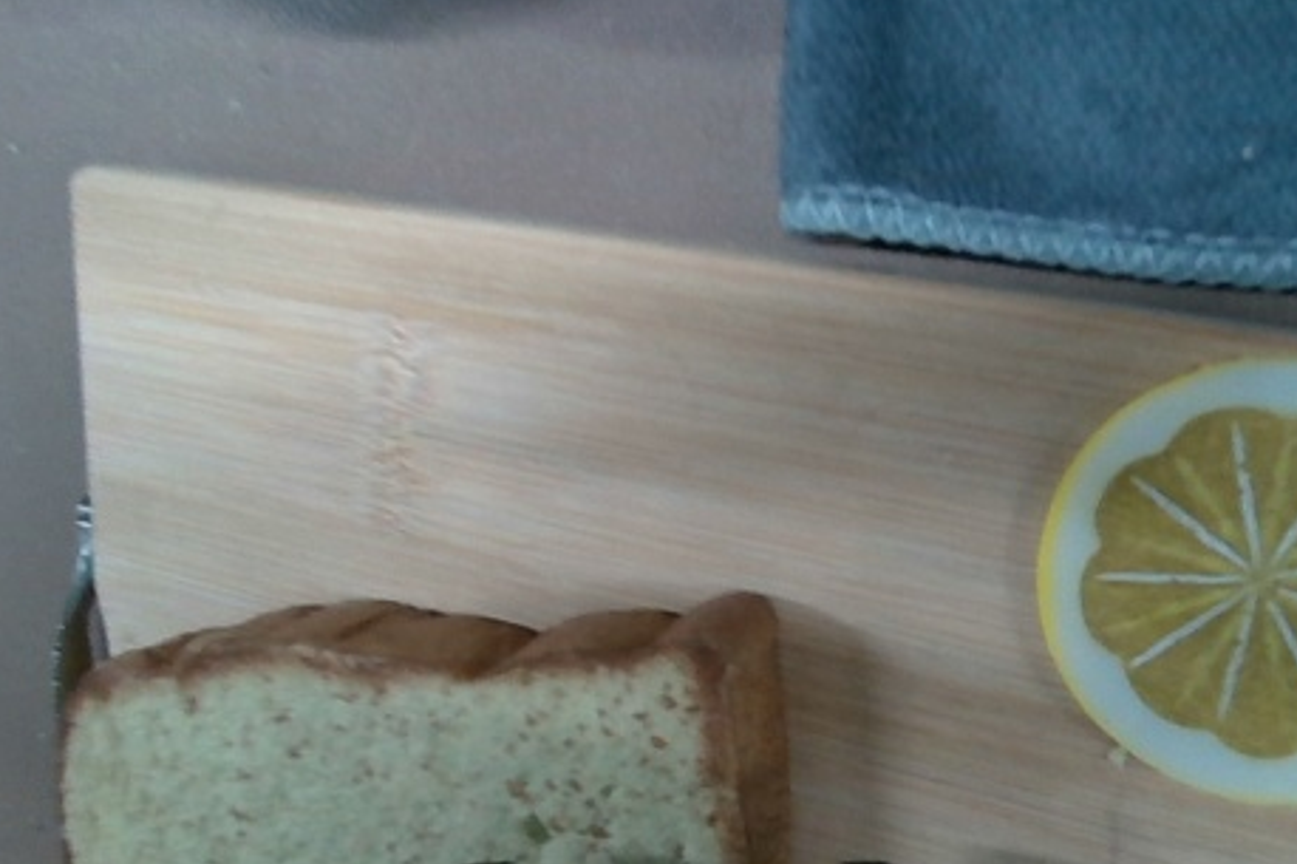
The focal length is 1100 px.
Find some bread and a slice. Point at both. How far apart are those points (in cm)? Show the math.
Bread: at (287, 780), depth ≈ 18.4 cm
Slice: at (1289, 559), depth ≈ 13.6 cm
Gap across the image ≈ 15.1 cm
Depth gap = 18.4 - 13.6 = 4.8 cm
Straight-line distance = √(gap across the image² + depth gap²) = √(15.1² + 4.8²) = 15.8 cm
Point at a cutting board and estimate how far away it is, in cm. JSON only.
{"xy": [352, 398], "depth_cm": 18.3}
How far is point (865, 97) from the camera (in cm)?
14.7
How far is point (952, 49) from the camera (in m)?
0.145
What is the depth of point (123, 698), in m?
0.192
